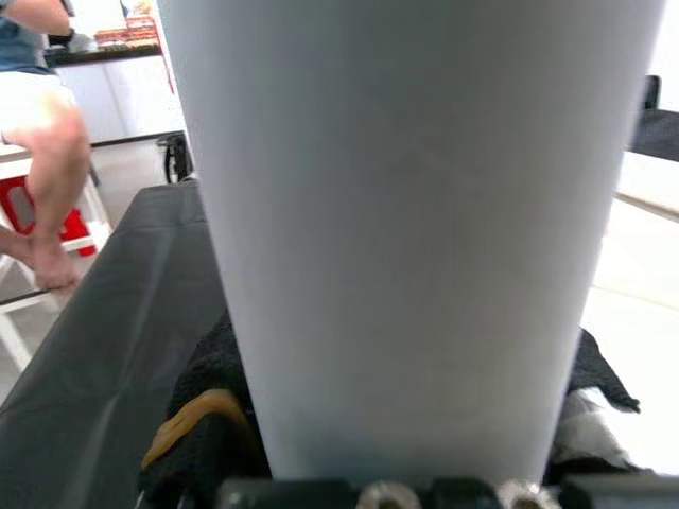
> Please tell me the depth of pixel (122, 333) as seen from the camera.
~30.3cm
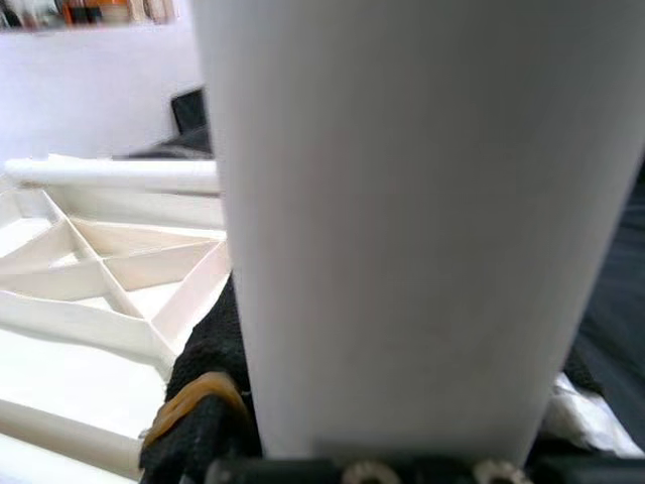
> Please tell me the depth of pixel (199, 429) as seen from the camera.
~6.5cm
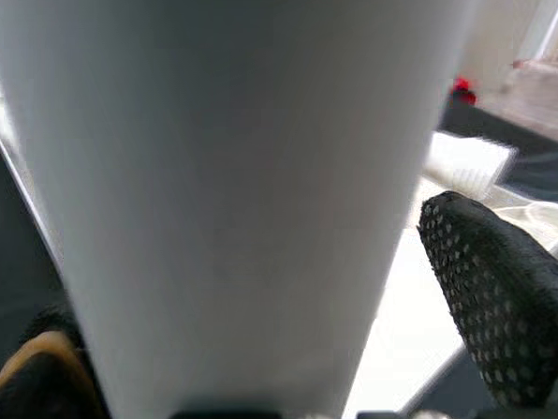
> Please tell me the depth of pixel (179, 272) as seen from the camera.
~4.8cm
